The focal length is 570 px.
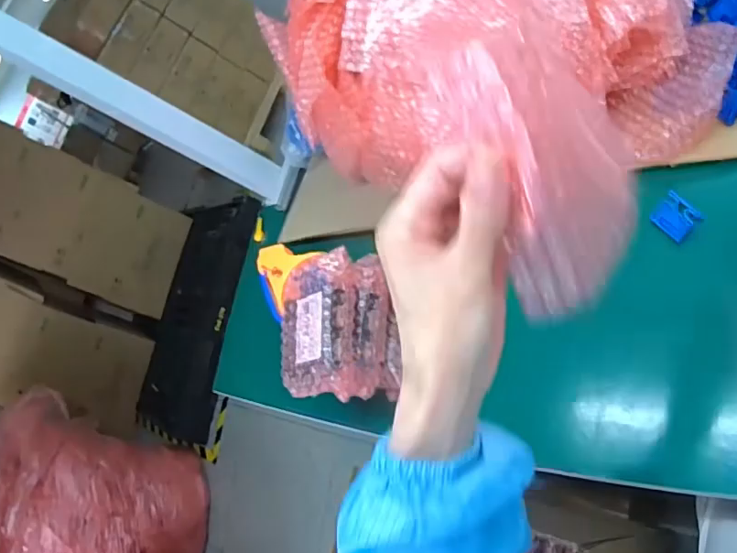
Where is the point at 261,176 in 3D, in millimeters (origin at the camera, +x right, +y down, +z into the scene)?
(-159, -145, 810)

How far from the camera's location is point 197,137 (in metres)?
0.739

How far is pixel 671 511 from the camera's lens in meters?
0.897

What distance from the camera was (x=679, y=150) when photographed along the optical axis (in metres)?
0.389

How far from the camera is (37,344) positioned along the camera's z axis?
236.8 cm

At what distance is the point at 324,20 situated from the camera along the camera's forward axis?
522 millimetres

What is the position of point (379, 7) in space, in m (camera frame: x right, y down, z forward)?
(0.001, -0.234, 0.456)

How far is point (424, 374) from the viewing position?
0.247 m

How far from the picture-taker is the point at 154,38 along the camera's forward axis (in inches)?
91.73

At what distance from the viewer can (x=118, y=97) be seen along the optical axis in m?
0.672

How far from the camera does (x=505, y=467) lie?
274 mm

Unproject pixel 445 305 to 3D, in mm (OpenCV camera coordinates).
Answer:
(32, 12, 238)
